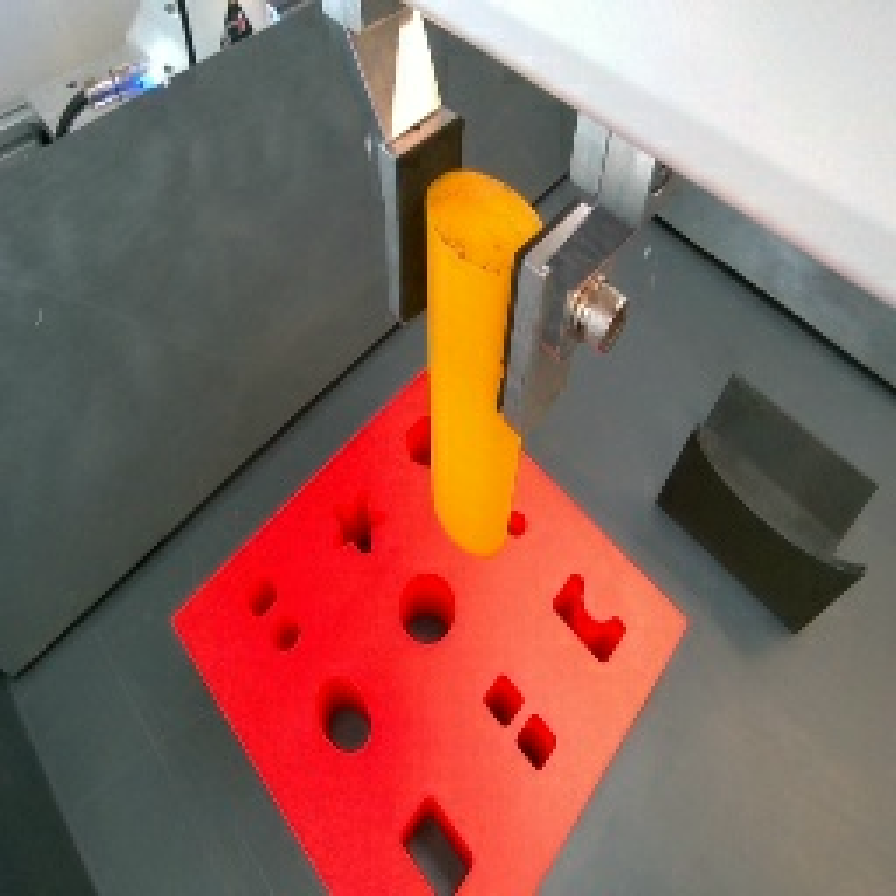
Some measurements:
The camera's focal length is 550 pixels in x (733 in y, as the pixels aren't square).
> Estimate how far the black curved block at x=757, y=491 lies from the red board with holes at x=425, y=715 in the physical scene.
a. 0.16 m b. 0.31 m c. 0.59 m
b. 0.31 m
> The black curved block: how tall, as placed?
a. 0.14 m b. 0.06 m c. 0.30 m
b. 0.06 m
